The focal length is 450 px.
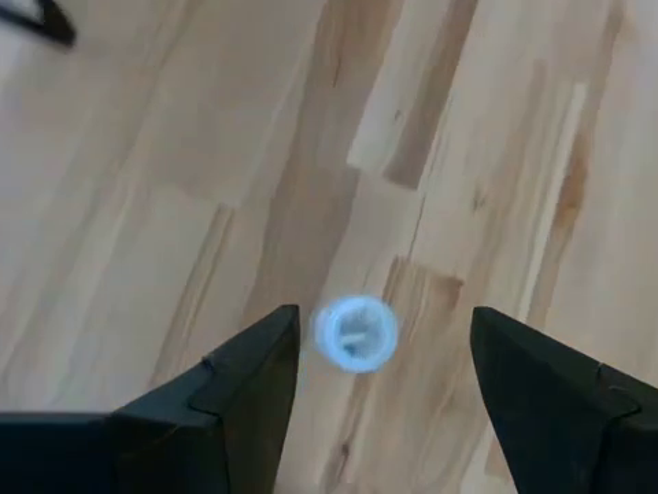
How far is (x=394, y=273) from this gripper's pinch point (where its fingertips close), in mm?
146

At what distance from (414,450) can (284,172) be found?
0.172 meters

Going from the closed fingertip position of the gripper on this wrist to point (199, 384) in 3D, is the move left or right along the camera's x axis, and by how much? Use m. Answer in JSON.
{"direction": "left", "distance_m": 0.035}

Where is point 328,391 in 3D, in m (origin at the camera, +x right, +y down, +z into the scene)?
(0.000, 0.079, 0.241)

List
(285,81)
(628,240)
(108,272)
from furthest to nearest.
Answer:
1. (628,240)
2. (285,81)
3. (108,272)

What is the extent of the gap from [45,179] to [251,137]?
10.5 cm

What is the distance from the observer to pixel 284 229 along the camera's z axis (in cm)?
24.7

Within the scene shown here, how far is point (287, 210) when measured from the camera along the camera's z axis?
0.248m

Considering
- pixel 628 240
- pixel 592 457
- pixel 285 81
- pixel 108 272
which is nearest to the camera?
pixel 592 457

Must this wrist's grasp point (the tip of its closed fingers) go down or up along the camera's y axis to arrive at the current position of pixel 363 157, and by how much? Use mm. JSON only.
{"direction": "up", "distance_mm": 72}

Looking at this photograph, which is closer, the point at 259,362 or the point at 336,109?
the point at 259,362

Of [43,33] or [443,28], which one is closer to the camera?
[43,33]

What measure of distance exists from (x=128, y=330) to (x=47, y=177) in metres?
0.088

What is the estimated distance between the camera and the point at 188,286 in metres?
0.237

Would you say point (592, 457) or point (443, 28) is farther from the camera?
point (443, 28)

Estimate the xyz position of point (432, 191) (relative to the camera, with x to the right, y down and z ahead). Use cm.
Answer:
(6.2, -3.3, 26.1)

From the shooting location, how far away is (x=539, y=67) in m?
0.278

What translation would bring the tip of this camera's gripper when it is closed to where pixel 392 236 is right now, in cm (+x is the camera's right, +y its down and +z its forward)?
(2.1, -2.6, 14.6)

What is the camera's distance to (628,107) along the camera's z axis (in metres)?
0.285

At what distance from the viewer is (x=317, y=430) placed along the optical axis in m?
0.239

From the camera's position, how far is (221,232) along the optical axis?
242mm

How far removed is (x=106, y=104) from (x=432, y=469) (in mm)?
266

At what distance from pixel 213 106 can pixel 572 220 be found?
0.227 metres

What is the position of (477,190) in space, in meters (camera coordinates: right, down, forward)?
(0.090, -0.035, 0.265)

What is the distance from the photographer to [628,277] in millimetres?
273

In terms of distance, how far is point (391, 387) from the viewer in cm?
24.6

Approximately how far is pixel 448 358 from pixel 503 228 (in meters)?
0.085
